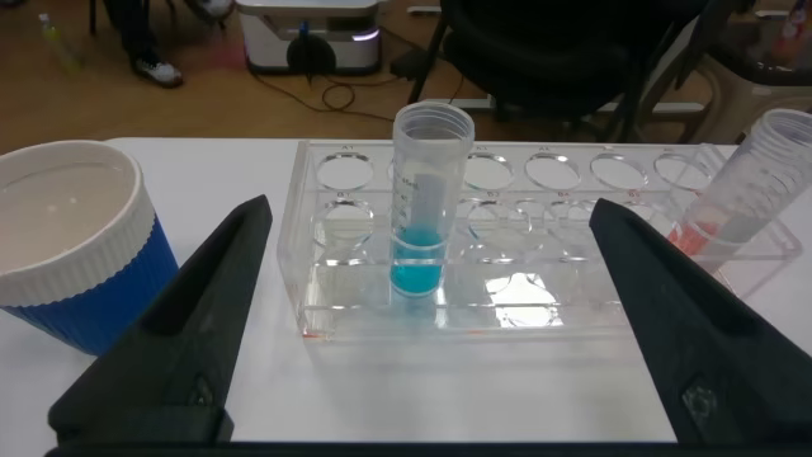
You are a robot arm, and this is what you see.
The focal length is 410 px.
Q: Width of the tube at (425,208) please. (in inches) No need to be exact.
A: About 1 inch across.
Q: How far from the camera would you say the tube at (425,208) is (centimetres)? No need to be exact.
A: The camera is 17 centimetres from the tube at (425,208).
